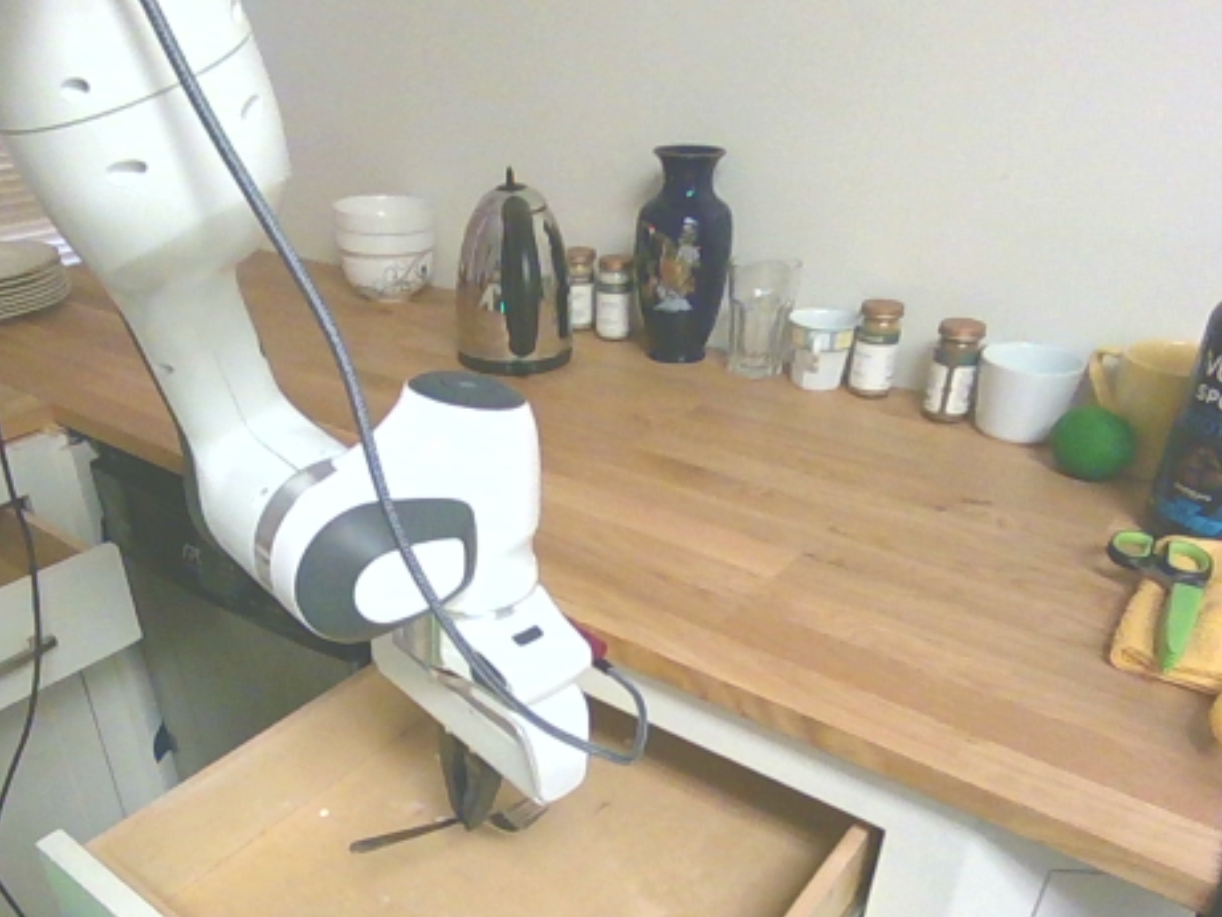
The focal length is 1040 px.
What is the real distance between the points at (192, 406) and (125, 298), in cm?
9.6
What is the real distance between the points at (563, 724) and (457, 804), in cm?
16.8
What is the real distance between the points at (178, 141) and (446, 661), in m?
0.343
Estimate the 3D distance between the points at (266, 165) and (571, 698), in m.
0.354
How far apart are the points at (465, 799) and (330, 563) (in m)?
0.282
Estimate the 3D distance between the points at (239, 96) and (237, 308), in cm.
17.0
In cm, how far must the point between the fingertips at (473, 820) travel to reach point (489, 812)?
1.7
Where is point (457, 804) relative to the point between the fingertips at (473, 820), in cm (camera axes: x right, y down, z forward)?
-1.1, -1.4, -1.2
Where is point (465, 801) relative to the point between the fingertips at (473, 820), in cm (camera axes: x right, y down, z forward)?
-0.5, -1.9, -2.4
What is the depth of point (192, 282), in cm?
44.7
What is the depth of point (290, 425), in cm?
61.8
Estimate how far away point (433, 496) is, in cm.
56.5
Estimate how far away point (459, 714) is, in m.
0.704
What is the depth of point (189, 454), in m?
0.612
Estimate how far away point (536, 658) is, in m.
0.629
